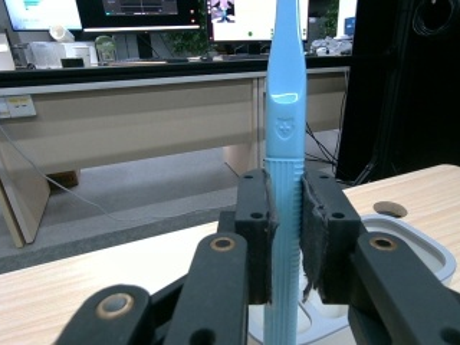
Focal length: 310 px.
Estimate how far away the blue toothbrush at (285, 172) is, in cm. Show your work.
Physical span ≈ 1.1 cm
Endpoints: (266, 172), (302, 172)
Span in the image = 302 - 266 = 36 px
Distance = focal length * physical span / span in the image = 310 * 1.1 / 36 = 9.5 cm
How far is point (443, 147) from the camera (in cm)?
122.4
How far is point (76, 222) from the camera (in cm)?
162.6
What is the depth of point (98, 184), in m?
2.03
